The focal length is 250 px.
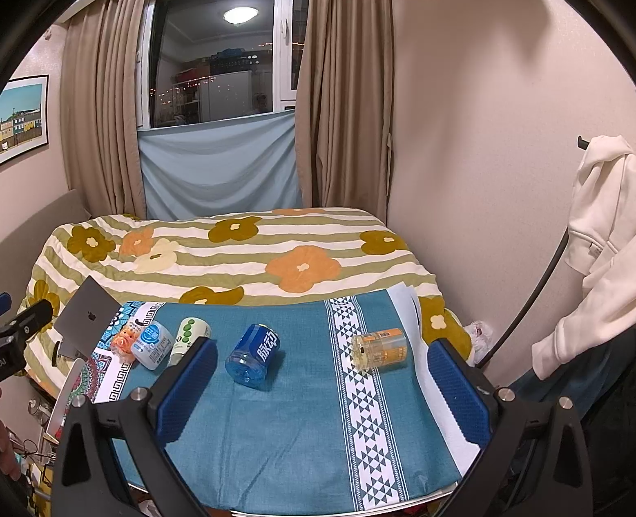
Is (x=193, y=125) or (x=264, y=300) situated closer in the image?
(x=264, y=300)

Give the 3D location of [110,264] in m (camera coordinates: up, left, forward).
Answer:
(-0.015, 1.019, 0.917)

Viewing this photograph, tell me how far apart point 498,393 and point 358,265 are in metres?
0.894

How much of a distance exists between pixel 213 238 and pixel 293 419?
98.3 centimetres

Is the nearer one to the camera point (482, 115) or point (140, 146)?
point (482, 115)

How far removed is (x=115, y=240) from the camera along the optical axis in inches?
42.19

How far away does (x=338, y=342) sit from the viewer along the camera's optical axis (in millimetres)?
436

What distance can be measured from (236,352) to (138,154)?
1562mm

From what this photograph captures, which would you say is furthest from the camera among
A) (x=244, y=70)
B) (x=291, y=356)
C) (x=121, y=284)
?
(x=244, y=70)

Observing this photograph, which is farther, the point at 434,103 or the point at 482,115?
the point at 434,103

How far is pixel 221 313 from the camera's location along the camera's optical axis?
0.497 meters

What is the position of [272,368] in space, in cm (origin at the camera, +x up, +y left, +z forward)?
(-18.2, 7.6, 38.7)

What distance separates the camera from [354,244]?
3.594 ft

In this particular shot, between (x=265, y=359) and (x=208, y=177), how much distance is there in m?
1.456

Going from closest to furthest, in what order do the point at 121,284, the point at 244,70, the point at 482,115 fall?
the point at 482,115 → the point at 121,284 → the point at 244,70

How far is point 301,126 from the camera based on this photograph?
1.301 meters

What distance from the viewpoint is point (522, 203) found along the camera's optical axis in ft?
1.786

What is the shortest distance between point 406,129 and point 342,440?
135.7cm

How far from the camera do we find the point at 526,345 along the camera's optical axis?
526 millimetres

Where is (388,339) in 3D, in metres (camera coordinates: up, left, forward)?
(-0.126, -0.111, 0.369)

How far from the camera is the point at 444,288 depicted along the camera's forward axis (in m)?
0.994

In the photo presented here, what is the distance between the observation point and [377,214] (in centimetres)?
154.7

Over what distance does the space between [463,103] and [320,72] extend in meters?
0.827
